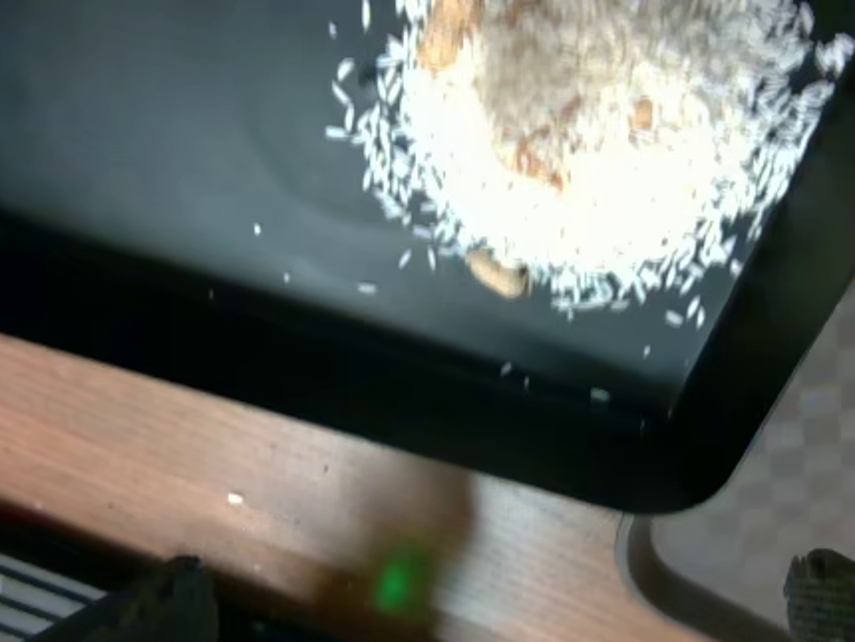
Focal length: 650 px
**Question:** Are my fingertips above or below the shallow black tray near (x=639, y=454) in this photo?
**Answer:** below

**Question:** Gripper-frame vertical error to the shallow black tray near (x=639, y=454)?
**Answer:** 2.2 in down

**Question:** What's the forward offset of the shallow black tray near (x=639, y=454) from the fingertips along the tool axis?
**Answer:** 4.6 in

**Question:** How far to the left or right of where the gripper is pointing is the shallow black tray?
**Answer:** 2.0 in to the right

